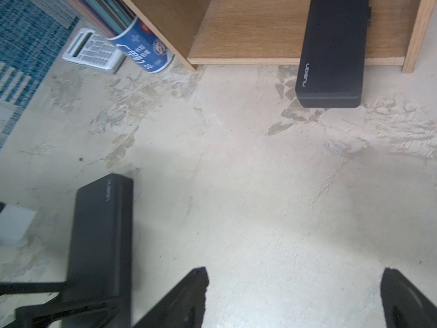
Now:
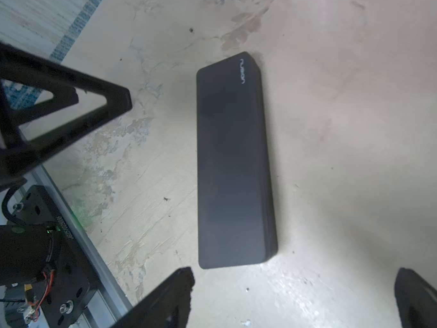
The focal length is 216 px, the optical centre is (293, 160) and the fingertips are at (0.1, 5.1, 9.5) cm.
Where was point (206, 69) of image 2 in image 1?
[82, 191]
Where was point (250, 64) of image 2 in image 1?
[117, 180]
